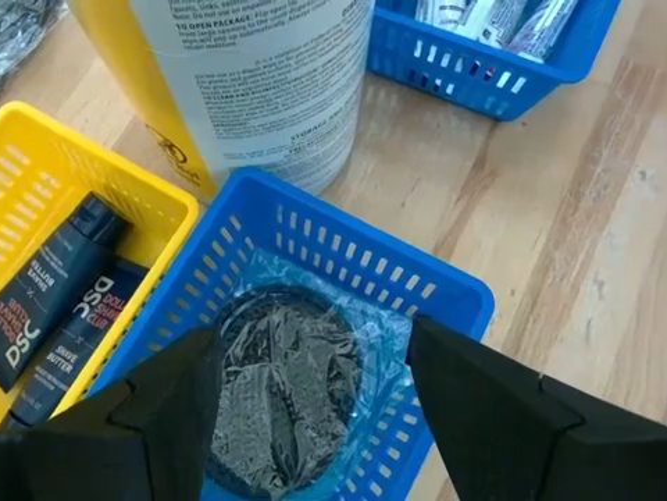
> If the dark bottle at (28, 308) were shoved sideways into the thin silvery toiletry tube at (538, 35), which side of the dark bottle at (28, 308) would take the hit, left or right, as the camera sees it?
right
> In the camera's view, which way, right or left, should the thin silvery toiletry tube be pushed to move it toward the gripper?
left
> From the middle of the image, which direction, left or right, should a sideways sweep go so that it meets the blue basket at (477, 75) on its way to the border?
right
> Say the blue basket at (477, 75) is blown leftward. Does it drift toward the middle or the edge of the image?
the middle
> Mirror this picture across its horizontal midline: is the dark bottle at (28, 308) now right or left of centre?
left
